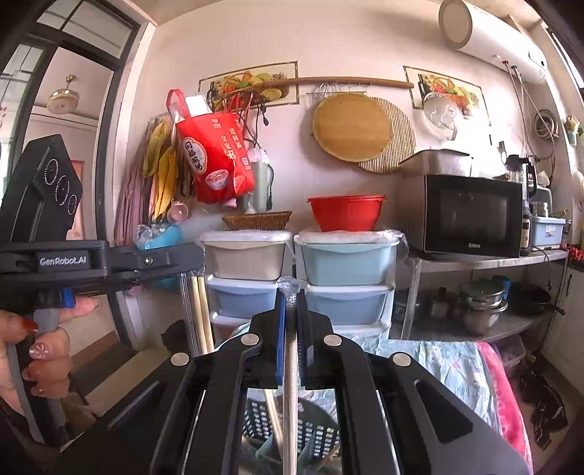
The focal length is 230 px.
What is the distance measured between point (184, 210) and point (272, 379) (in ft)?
3.676

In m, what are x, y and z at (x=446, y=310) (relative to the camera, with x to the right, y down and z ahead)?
(0.732, 0.326, 0.827)

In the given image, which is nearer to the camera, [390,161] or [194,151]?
[194,151]

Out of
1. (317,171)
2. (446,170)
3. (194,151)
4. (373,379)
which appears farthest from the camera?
(317,171)

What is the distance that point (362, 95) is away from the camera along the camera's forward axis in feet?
2.901

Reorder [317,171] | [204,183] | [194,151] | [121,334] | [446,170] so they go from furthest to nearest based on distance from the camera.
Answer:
1. [121,334]
2. [317,171]
3. [204,183]
4. [194,151]
5. [446,170]

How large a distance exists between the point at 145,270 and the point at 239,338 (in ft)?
0.246

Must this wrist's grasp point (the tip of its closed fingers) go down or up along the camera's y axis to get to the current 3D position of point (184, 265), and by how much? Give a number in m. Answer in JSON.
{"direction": "up", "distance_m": 0.021}

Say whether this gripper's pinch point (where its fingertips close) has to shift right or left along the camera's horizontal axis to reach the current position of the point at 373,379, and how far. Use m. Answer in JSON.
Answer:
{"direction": "right", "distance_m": 0.028}

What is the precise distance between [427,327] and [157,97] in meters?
2.021

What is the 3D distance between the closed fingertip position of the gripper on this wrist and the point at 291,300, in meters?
0.021

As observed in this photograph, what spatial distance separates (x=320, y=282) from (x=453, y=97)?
1.265 m

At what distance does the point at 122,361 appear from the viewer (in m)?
1.061

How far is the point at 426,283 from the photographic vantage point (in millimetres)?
975

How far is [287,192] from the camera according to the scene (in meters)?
1.039

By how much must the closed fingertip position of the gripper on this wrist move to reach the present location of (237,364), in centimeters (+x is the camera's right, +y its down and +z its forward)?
(-1.9, 0.5, -6.4)

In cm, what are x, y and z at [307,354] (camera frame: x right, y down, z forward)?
(0.6, 4.0, 7.1)

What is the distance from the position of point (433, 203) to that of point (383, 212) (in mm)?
372

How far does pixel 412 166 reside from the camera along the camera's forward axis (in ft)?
2.444

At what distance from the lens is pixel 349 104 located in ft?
2.945

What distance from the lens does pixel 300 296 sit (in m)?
0.109

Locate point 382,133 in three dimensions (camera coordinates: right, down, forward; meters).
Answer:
(0.427, -0.493, 0.886)

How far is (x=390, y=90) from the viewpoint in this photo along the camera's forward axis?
879mm

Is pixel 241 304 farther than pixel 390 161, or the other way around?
pixel 390 161

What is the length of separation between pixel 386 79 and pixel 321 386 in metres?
1.294

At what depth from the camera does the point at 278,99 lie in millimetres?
974

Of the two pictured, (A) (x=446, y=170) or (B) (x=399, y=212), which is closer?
(A) (x=446, y=170)
